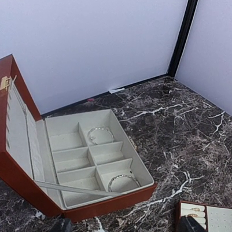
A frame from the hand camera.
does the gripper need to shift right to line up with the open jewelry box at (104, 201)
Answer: No
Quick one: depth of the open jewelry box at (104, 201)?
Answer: Approximately 310 mm
